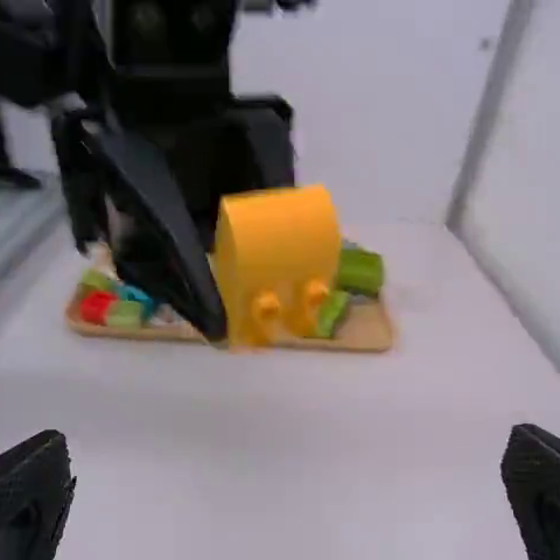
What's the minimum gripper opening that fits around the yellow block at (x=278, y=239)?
Approx. 38 mm.

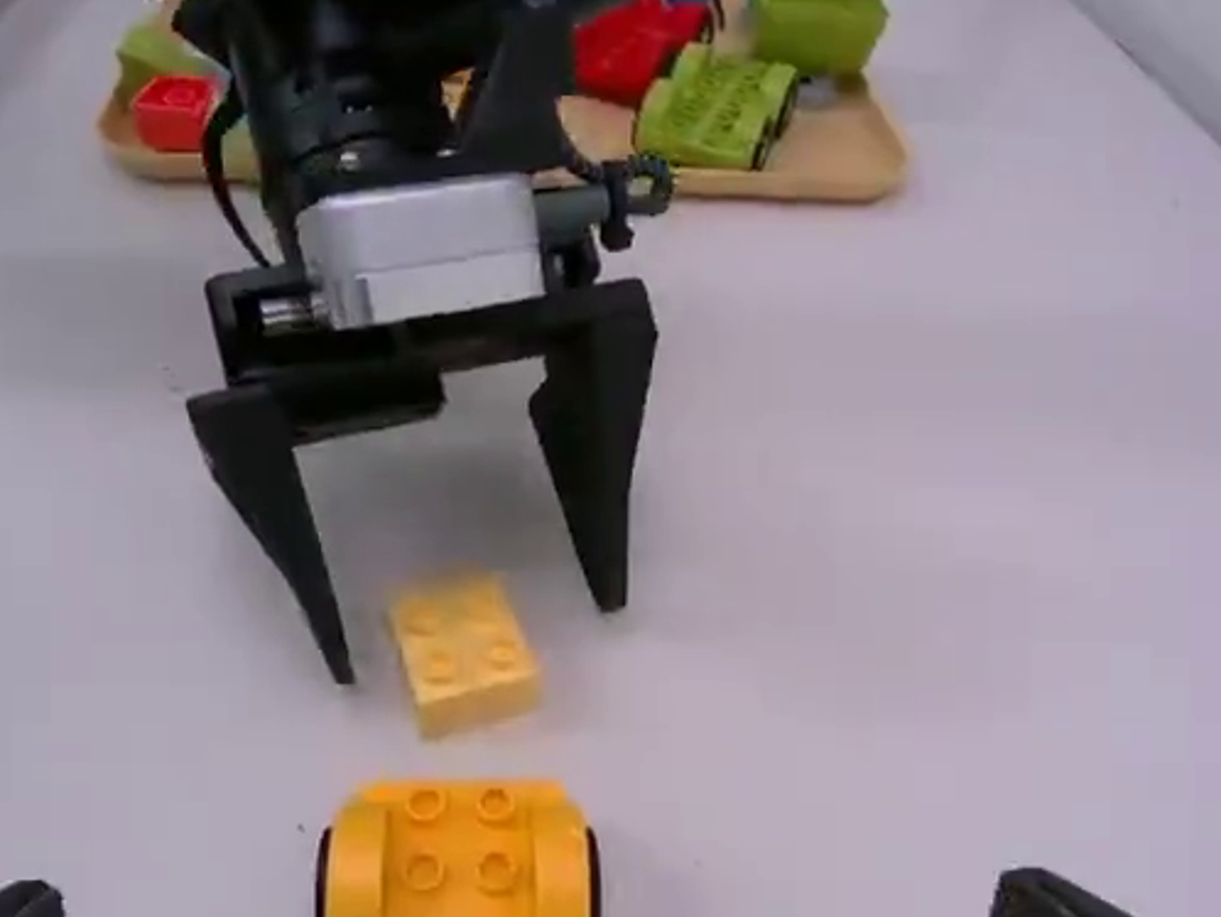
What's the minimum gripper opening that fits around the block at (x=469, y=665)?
Approx. 33 mm.

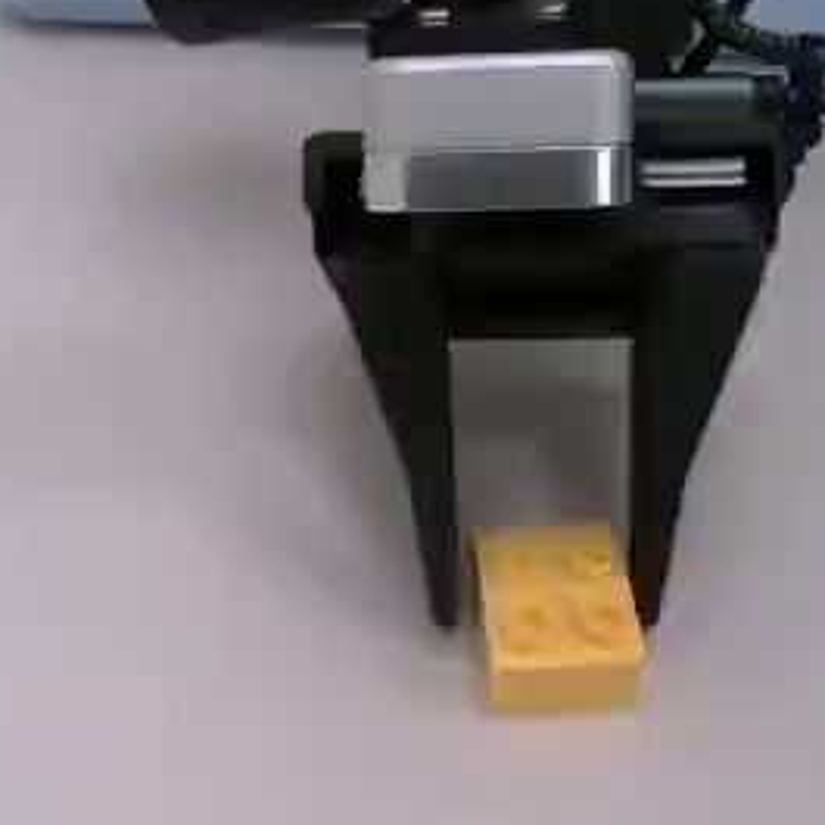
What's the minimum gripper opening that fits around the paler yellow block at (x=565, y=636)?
Approx. 32 mm.

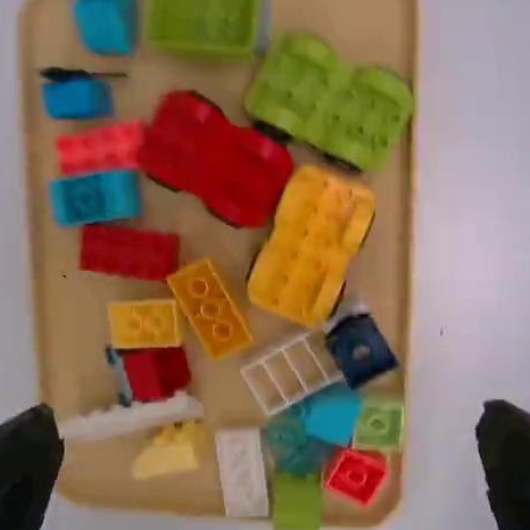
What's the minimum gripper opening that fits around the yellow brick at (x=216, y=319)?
Approx. 32 mm.

